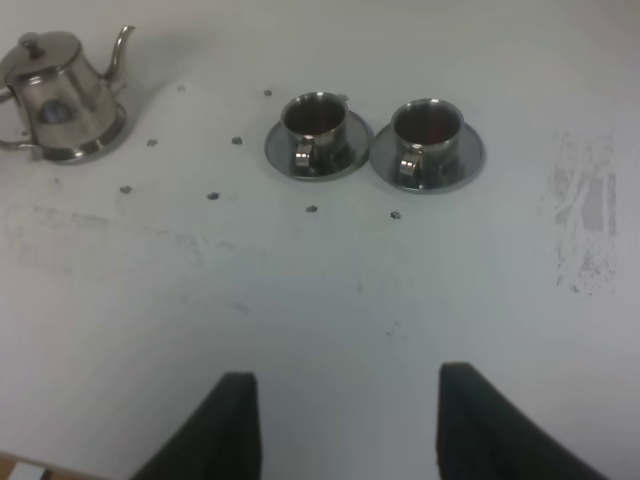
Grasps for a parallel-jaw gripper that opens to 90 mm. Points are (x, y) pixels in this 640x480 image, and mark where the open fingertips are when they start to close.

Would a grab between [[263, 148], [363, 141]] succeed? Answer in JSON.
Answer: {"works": true}

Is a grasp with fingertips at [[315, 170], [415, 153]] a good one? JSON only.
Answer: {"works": false, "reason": "finger_hits_object"}

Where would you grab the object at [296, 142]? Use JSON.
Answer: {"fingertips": [[265, 150], [363, 136]]}

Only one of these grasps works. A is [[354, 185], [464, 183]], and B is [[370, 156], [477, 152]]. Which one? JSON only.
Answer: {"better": "B", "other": "slips"}

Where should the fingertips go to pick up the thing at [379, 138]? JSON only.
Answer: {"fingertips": [[369, 152], [477, 152]]}

